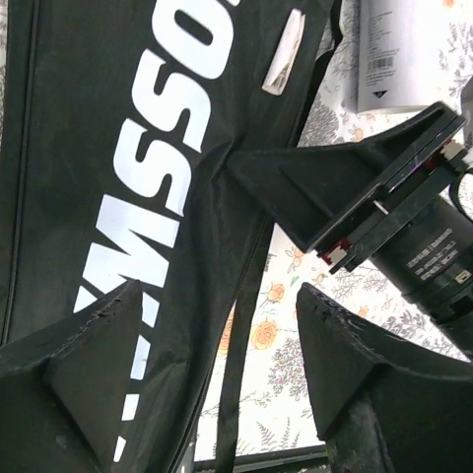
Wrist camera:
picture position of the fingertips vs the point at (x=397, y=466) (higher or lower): Higher.
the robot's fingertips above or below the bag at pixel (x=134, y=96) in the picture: Below.
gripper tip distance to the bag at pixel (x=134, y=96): 138 millimeters.
